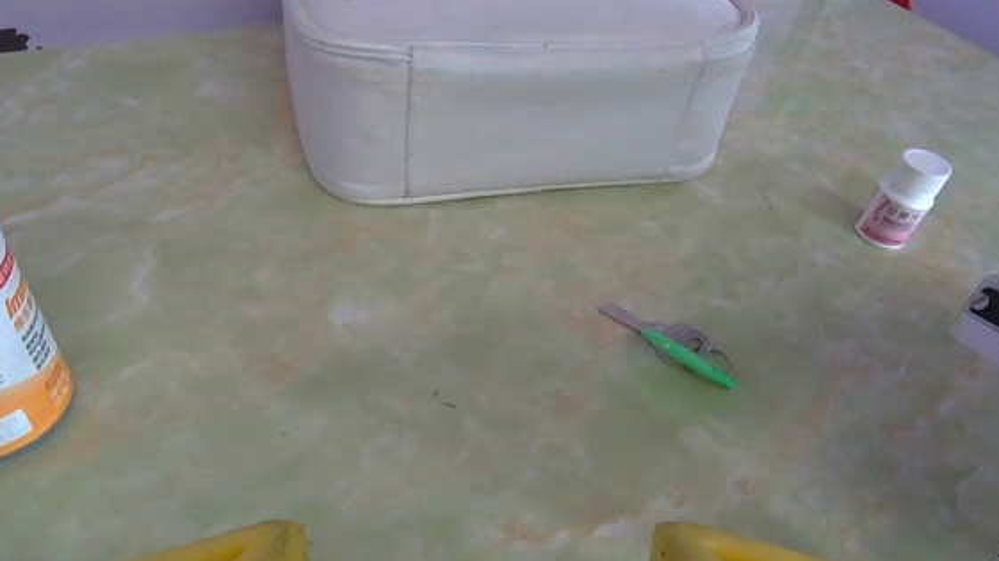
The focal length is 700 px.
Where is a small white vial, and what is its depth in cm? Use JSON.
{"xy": [891, 216], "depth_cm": 38.3}
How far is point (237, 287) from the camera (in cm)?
32.8
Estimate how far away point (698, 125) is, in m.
0.40
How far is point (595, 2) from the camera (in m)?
0.37
